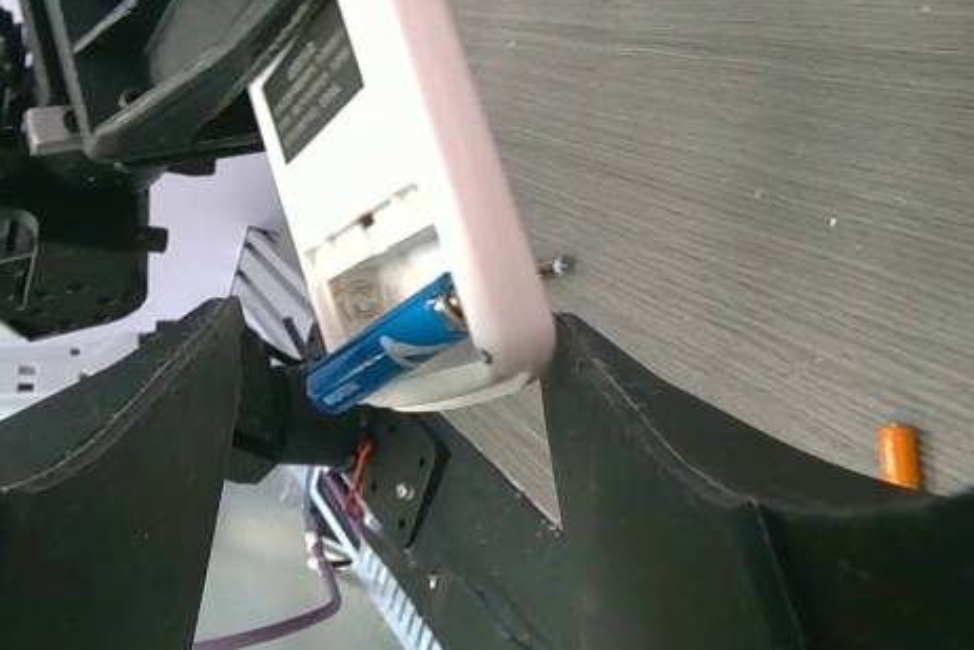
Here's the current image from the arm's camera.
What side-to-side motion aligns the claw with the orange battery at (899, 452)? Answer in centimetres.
15.7 centimetres to the right
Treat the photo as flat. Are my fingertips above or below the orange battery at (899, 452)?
above
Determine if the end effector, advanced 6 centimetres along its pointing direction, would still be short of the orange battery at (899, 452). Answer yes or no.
no
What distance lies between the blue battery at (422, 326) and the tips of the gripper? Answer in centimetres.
2.2 centimetres
